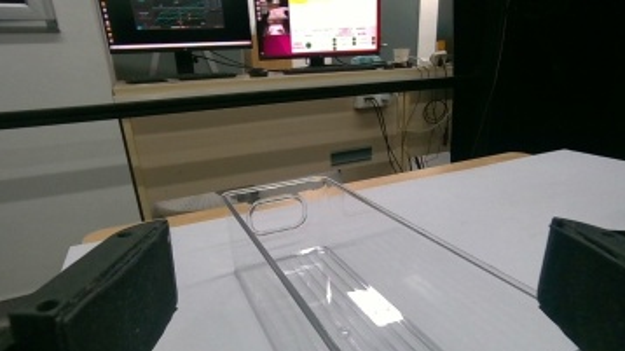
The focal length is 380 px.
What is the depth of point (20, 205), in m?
1.228
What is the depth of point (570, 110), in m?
1.334
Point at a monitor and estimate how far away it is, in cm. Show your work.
Pixel: (313, 30)
Endpoints: (257, 33), (379, 33)
Size in the image = 379 - 257 = 122 px
True size ~ 59.5 cm
Depth = focal length * true size / size in the image = 380 * 59.5 / 122 = 185.3 cm
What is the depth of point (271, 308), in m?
0.289
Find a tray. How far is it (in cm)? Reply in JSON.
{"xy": [411, 336], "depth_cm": 25.4}
